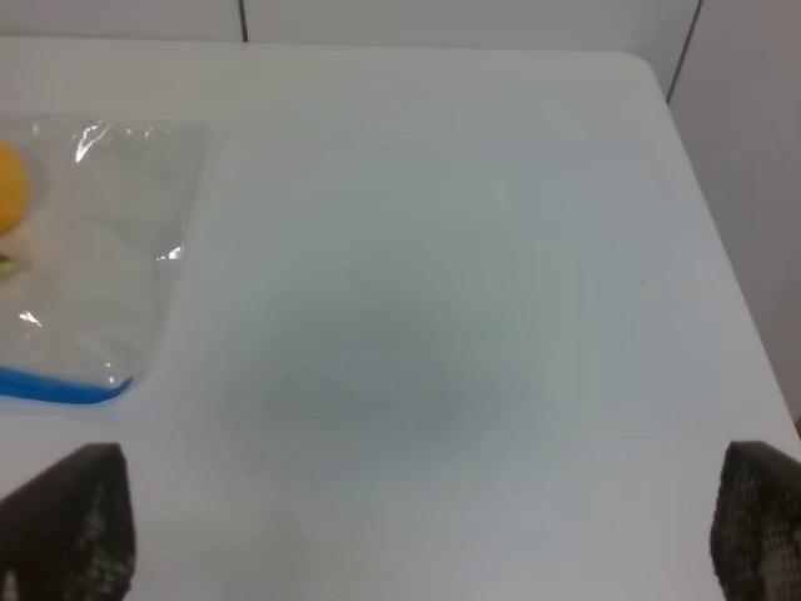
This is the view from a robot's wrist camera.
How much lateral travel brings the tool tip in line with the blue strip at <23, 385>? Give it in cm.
For the blue strip at <23, 385>: 20.2 cm left.
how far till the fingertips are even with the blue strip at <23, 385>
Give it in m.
0.278 m more.
